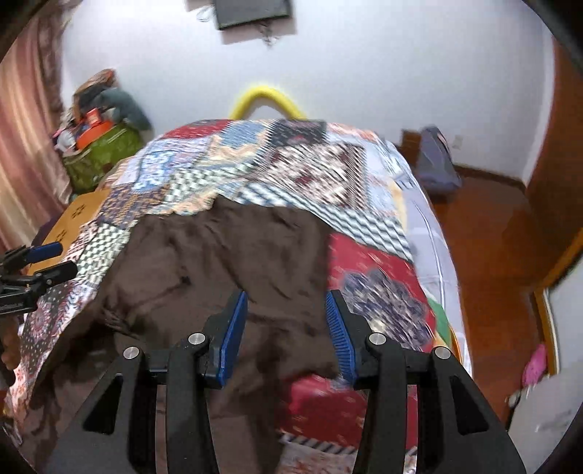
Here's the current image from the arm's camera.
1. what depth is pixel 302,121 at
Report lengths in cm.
55.4
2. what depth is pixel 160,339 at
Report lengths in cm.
17.5
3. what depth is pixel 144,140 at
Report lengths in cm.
138.8
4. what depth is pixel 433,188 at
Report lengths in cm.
96.7
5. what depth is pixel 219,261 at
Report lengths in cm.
22.9
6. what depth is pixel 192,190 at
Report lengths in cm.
42.8
